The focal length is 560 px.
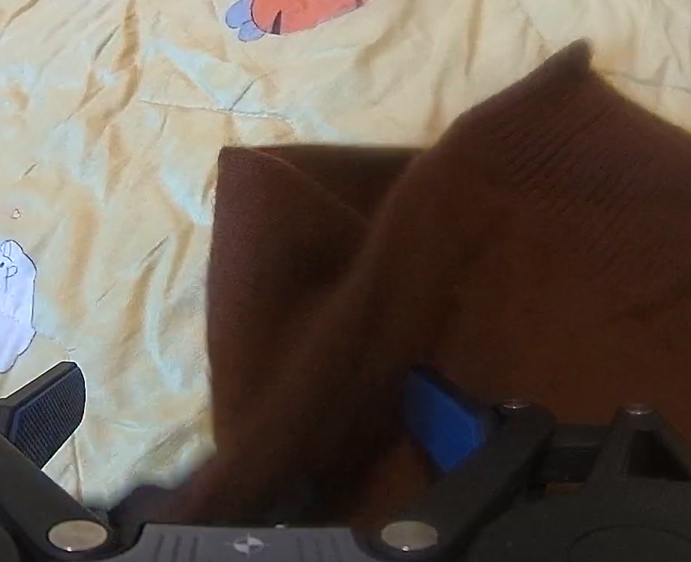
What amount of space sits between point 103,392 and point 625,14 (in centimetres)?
28.8

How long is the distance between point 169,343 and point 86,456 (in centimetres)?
6.5

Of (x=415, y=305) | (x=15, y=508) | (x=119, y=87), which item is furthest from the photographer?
(x=119, y=87)

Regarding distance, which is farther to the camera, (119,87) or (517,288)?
(119,87)

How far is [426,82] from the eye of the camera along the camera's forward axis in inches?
9.00

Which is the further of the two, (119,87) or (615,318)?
(119,87)

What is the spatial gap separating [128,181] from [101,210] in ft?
0.064

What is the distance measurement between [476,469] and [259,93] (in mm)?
211

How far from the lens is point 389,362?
161 mm

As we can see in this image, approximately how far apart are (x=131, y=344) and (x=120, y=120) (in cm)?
11.9

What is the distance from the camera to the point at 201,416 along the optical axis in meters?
0.214

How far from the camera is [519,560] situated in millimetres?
58

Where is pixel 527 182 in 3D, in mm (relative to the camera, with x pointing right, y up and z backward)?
(65, 33, -189)

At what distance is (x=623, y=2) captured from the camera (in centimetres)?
21.5

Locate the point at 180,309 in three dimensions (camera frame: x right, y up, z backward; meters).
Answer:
(-0.068, -0.012, -0.229)

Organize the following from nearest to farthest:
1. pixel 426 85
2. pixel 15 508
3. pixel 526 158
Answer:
pixel 15 508, pixel 526 158, pixel 426 85

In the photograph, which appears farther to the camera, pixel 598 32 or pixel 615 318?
pixel 598 32

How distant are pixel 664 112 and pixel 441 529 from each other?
0.670 feet

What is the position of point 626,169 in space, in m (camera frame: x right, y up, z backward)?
(0.105, 0.038, -0.186)

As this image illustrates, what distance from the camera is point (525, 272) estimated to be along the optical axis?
0.566ft

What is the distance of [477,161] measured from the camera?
0.597 feet

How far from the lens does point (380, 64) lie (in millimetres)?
236

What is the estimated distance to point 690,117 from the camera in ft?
0.642
